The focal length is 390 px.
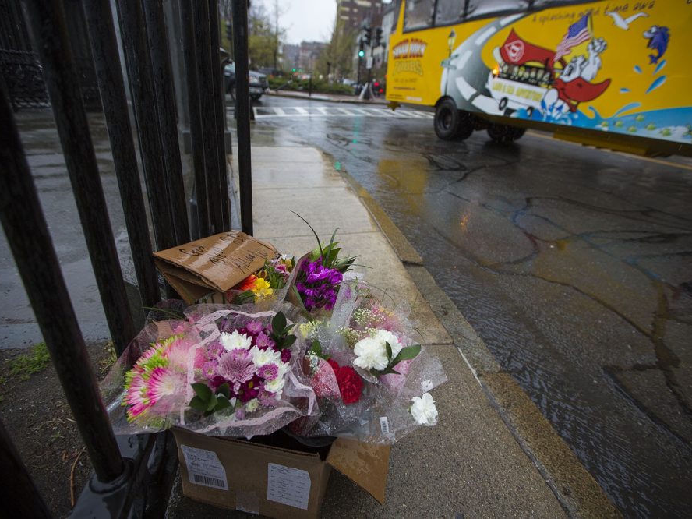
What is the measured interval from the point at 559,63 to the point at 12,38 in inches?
398

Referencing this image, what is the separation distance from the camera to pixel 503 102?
336 inches

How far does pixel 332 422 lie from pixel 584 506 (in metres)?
1.13

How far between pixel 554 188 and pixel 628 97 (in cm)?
188

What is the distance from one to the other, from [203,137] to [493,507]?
2032 mm

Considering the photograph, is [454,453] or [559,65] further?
[559,65]

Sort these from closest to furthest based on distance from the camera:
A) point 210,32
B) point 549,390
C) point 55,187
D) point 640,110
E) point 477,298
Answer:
point 210,32, point 549,390, point 477,298, point 55,187, point 640,110

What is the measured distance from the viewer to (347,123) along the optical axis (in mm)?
13485

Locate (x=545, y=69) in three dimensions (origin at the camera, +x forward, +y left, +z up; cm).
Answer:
(747, -394, 374)

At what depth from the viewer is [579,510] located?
1478mm

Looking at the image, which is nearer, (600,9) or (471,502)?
(471,502)

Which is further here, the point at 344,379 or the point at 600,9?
the point at 600,9

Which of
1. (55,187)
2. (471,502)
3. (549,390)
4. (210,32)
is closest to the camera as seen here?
(471,502)

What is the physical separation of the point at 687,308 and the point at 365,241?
9.16 ft

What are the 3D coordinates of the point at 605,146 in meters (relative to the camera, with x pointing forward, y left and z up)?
(7.26, -5.02, 2.17)

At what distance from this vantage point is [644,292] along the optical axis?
3327 millimetres

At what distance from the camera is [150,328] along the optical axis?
1.36 meters

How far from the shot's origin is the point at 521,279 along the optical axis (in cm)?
346

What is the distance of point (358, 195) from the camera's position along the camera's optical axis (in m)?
5.20

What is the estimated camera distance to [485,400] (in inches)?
77.9

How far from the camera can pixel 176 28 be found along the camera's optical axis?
14.7 feet

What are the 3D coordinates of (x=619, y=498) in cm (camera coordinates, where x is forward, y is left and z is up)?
(164, -120, -104)

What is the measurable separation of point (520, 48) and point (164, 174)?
863cm
